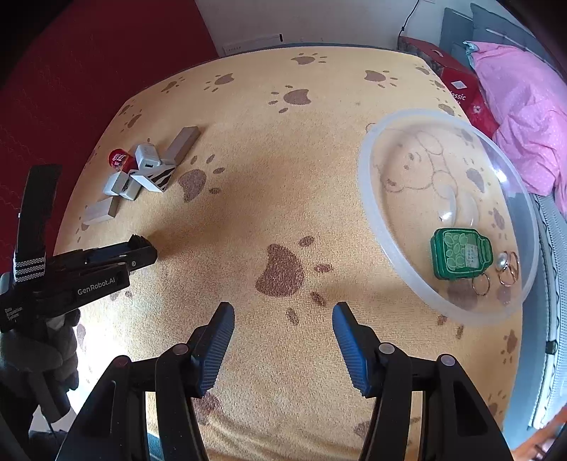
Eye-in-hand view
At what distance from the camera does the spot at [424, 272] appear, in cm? 16.0 cm
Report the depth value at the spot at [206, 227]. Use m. 0.205 m
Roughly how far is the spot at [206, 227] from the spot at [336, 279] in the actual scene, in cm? 13.1 cm
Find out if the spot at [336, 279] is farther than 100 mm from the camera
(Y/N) Y
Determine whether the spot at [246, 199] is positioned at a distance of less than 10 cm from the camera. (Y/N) N
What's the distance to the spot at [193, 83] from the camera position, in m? 0.315 m
